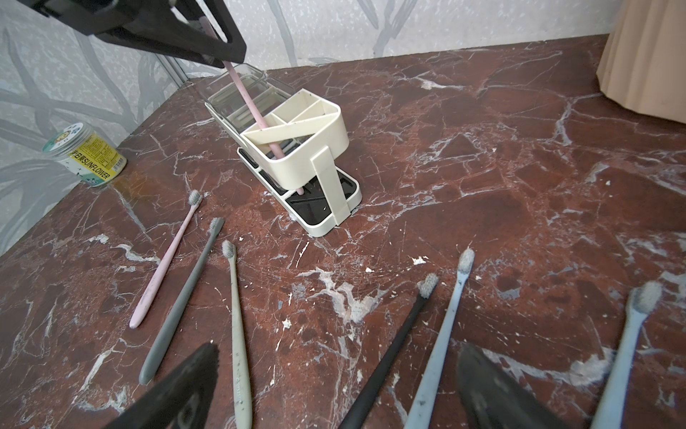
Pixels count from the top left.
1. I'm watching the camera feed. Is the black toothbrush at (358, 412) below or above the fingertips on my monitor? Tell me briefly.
In the photo, the black toothbrush at (358, 412) is below the fingertips.
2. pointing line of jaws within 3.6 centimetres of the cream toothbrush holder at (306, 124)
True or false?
false
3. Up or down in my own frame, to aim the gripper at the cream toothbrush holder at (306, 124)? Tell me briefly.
Go up.
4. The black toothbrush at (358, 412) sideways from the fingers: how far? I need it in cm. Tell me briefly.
That's 1.7 centimetres to the right.
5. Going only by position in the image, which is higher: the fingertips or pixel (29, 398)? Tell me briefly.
The fingertips are higher in the image.
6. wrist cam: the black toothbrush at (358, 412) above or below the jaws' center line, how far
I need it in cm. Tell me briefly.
11.7 centimetres down in the tool frame.
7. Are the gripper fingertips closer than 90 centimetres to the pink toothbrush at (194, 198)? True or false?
true
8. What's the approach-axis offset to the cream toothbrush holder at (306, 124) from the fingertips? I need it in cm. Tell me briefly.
Estimated 17.0 centimetres.
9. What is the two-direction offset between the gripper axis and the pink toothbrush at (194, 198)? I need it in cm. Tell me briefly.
Shift 21.6 centimetres to the left and 5.4 centimetres down.
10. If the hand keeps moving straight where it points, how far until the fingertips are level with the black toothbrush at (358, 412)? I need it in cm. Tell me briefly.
Approximately 3.9 centimetres.
